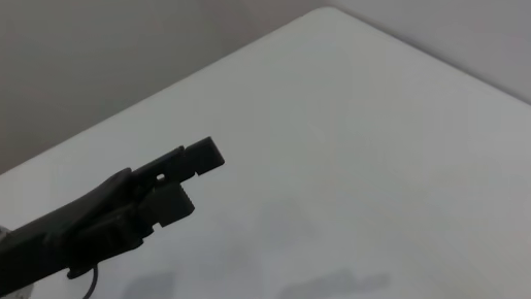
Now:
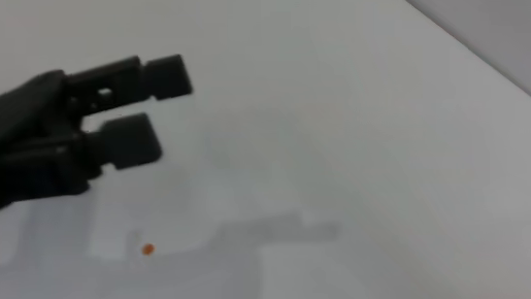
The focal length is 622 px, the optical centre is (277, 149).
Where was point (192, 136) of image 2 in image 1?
[254, 217]
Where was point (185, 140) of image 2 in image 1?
[248, 221]
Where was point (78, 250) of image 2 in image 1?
out of view
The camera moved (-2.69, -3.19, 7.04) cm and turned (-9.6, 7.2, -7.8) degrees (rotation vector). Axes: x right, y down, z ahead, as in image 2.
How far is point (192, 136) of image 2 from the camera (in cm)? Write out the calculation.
Match in image 1: (254, 217)
Lens distortion: small
With the camera's turn undone = (254, 217) rotated by (9.6, -7.2, 7.8) degrees = (173, 104)
Parallax in y = 104 − 136 = -32 px
Pixels from centre = 104 − 149 = -45 px
Depth = (focal length × move down − pixels from centre × move ahead) / parallax = (622 × (-3.19) − (-45) × 7.04) / (-32) = (-1984.18 − (-316.8)) / (-32) = -1667.38 / (-32) = 52.1 cm
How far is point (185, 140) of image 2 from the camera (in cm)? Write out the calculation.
Match in image 1: (248, 221)
Lens distortion: small
With the camera's turn undone = (248, 221) rotated by (9.6, -7.2, 7.8) degrees = (167, 107)
Parallax in y = 107 − 140 = -33 px
Pixels from centre = 107 − 149 = -42 px
Depth = (focal length × move down − pixels from centre × move ahead) / parallax = (622 × (-3.19) − (-42) × 7.04) / (-33) = (-1984.18 − (-295.68)) / (-33) = -1688.5 / (-33) = 51.2 cm
